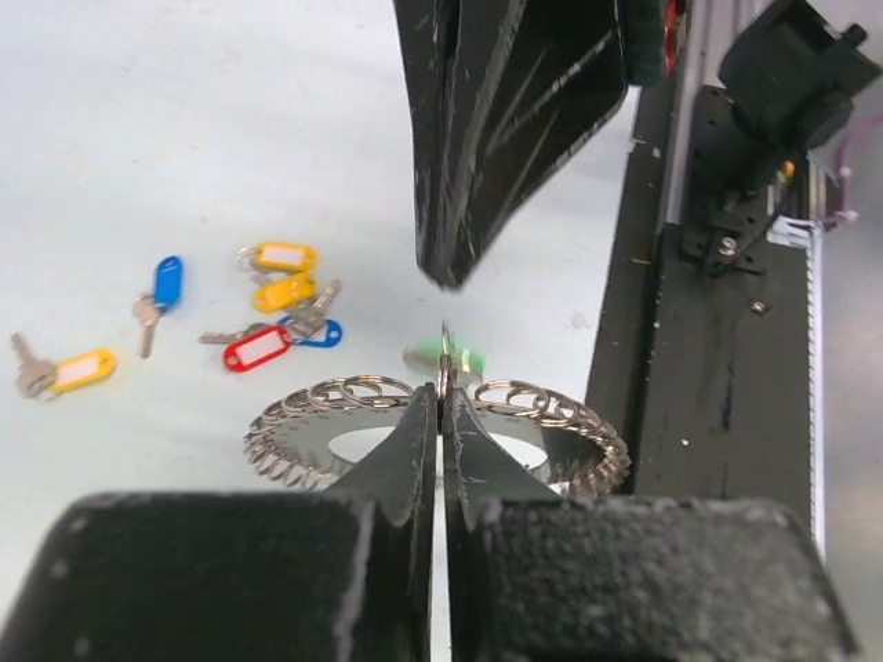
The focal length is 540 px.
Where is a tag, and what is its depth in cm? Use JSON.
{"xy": [271, 341], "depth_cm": 38.0}
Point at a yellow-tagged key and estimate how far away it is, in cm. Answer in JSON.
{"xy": [280, 295], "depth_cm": 39.9}
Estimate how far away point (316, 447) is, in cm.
20.1
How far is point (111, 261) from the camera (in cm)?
41.2
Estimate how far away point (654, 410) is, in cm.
38.5
